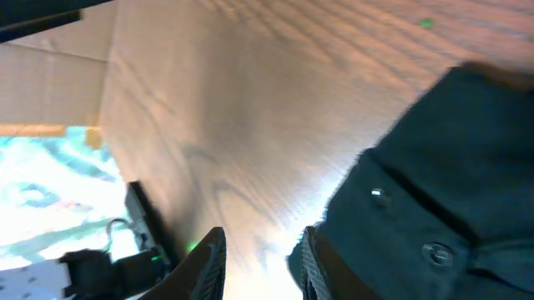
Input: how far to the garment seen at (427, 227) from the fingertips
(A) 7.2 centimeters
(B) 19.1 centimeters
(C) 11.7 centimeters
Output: C
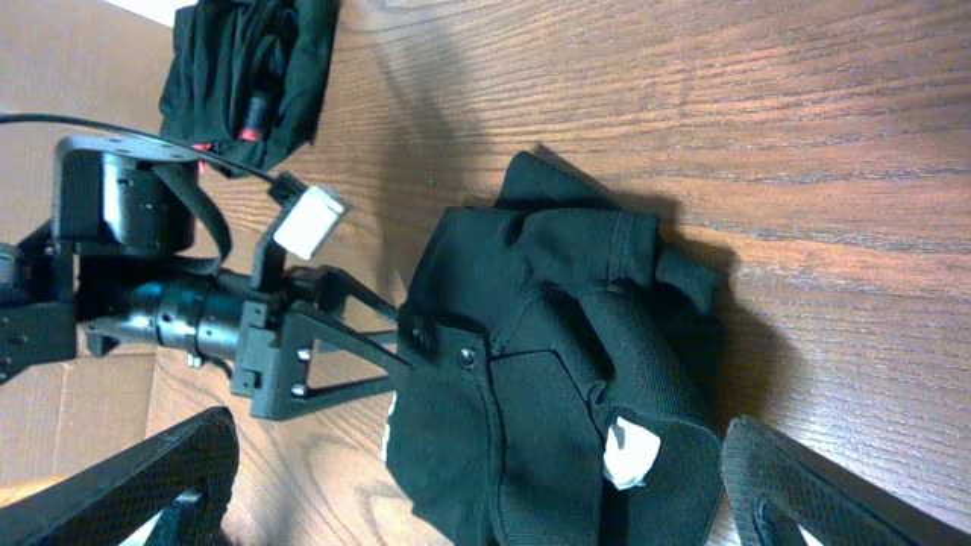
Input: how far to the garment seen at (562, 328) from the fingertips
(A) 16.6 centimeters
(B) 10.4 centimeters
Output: A
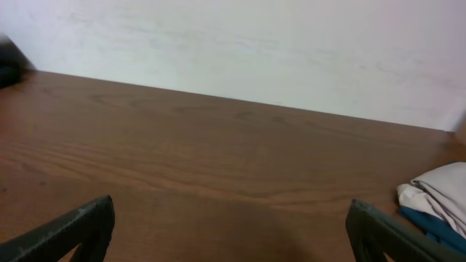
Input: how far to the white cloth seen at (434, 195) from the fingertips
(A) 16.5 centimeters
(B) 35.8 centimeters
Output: B
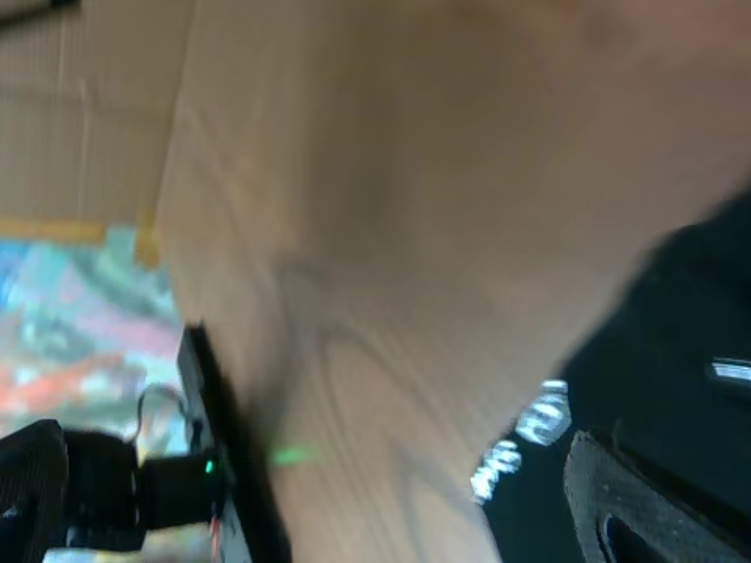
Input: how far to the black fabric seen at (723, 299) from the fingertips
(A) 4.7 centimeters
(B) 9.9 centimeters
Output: B
